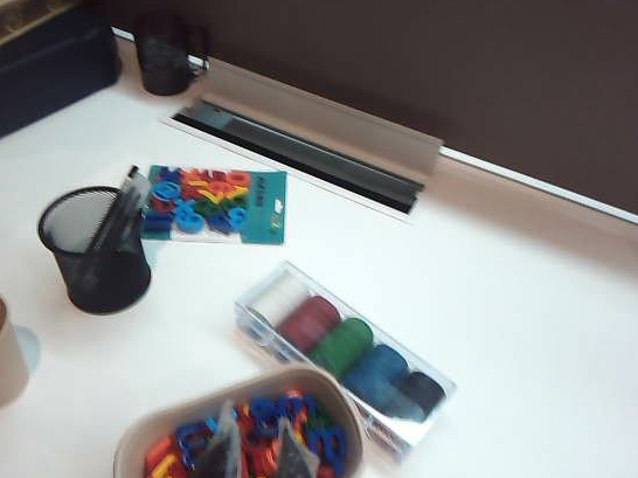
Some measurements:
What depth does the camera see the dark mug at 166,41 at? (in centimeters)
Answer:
approximately 75.5 cm
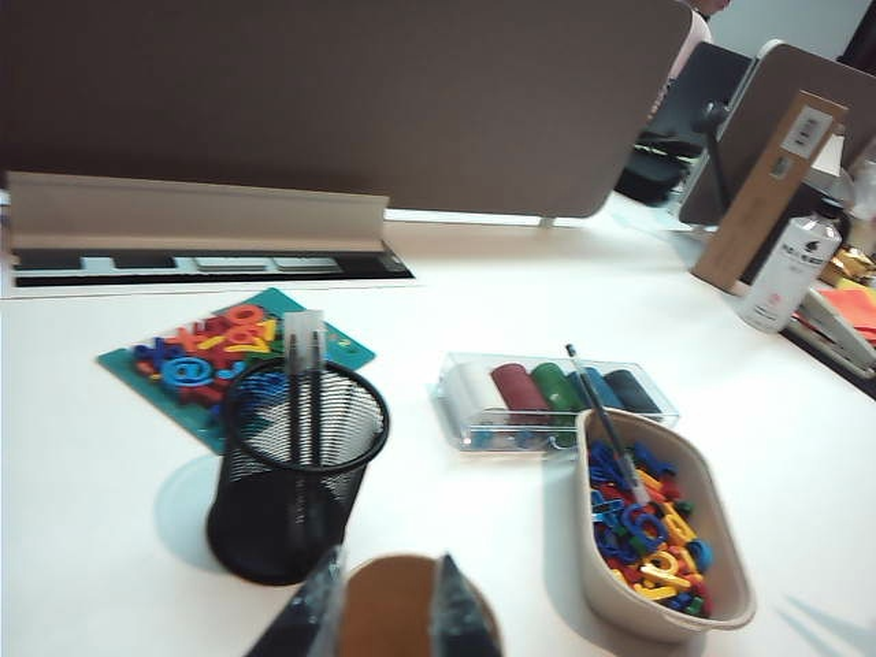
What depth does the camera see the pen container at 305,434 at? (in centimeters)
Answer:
approximately 36.2 cm
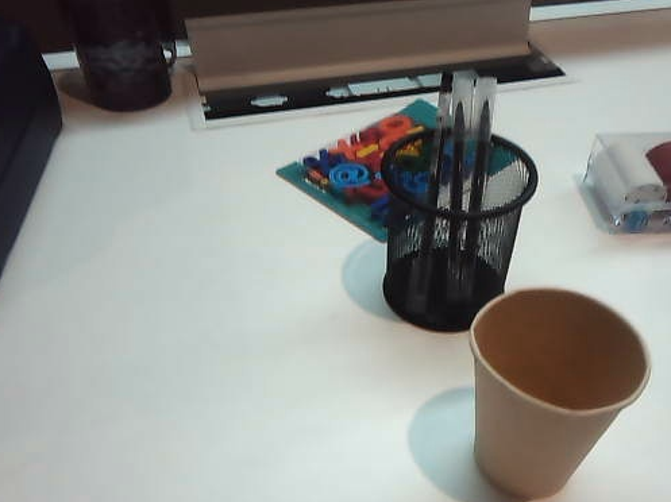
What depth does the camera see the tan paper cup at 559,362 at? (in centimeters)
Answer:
approximately 31.4 cm
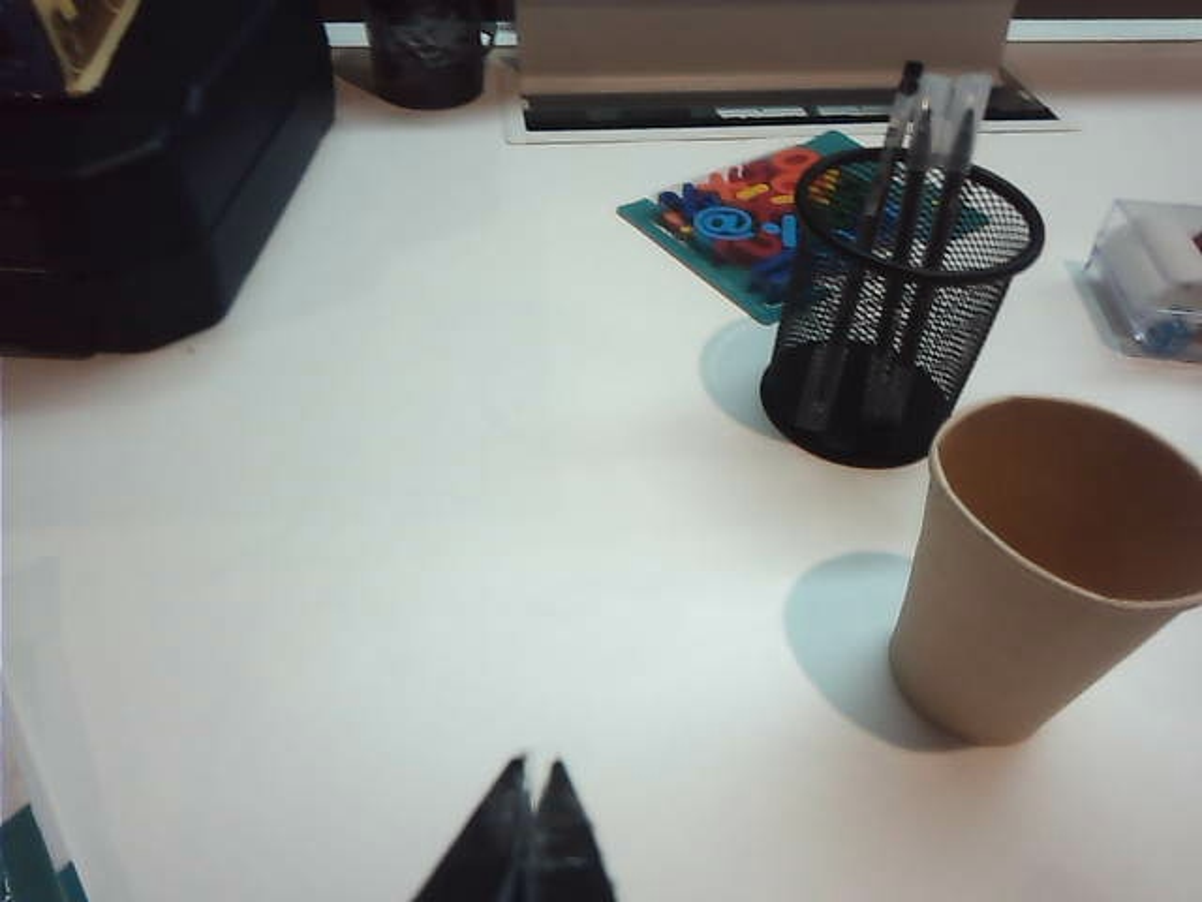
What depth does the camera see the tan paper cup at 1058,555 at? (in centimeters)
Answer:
approximately 27.4 cm
